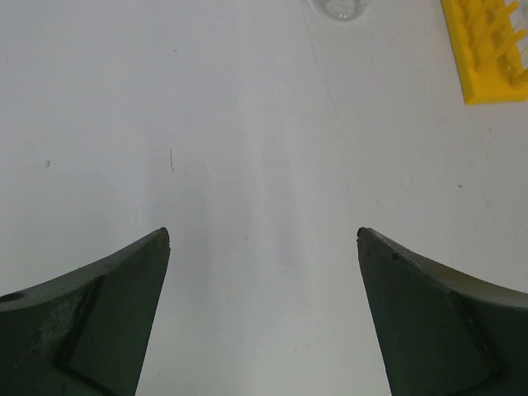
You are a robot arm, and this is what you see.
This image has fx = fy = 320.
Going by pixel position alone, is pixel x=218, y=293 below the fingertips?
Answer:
yes
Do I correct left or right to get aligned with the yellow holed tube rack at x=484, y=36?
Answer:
right
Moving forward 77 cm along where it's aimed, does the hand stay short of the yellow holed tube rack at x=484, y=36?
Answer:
no
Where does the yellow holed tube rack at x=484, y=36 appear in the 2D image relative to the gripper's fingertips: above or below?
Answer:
above
